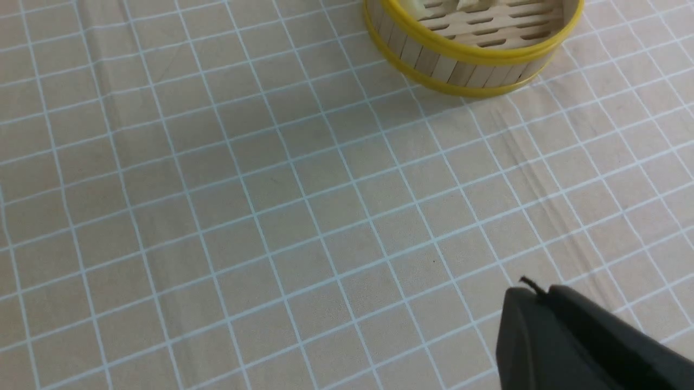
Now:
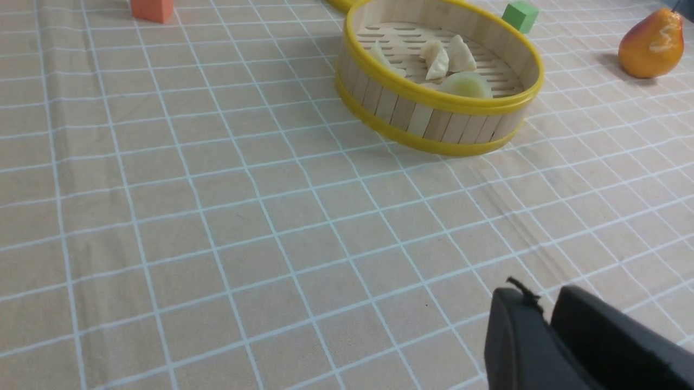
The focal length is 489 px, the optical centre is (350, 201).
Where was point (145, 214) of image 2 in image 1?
[193, 182]
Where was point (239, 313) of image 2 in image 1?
[277, 274]
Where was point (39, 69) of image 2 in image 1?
[77, 23]
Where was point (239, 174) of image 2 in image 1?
[272, 134]
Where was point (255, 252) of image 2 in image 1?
[288, 216]
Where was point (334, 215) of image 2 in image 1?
[357, 175]
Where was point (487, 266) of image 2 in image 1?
[493, 221]
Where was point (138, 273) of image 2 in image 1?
[195, 240]
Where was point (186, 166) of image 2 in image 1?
[223, 128]
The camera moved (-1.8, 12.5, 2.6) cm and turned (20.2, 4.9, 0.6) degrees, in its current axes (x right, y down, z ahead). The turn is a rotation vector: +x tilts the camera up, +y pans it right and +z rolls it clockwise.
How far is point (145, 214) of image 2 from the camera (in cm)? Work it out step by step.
Match in image 1: (193, 182)
Lens distortion: small
With the camera's turn undone = (193, 182) rotated by (-20.2, -4.9, -0.6) degrees = (136, 364)
Disparity in y = 364 − 214 = 150 px
Pixels from centre = 364 − 201 = 163 px
Depth = (focal length × move down − pixels from centre × move ahead) ÷ disparity = (489 × 12.5 − 163 × 2.6) ÷ 150 = (6112.5 − 423.8) ÷ 150 = 5688.7 ÷ 150 = 37.9 cm
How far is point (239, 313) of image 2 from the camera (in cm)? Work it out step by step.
Match in image 1: (277, 274)
Lens distortion: small
With the camera's turn undone = (277, 274) rotated by (-20.2, -4.9, -0.6) degrees = (223, 473)
Disparity in y = 473 − 313 = 160 px
Pixels from centre = 473 − 201 = 272 px
Depth = (focal length × move down − pixels from centre × move ahead) ÷ disparity = (489 × 12.5 − 272 × 2.6) ÷ 160 = (6112.5 − 707.2) ÷ 160 = 5405.3 ÷ 160 = 33.8 cm
